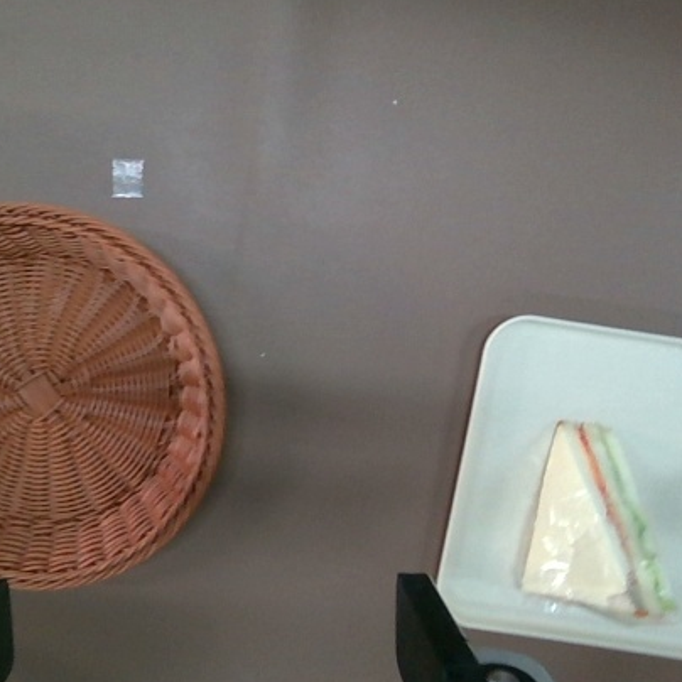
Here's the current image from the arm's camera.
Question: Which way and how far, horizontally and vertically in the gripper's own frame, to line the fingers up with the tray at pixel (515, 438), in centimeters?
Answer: The sideways and vertical offset from the gripper's axis to the tray at pixel (515, 438) is 23.3 cm to the right and 8.4 cm down.

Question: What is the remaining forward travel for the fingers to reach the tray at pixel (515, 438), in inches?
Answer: The tray at pixel (515, 438) is 14.2 in ahead.

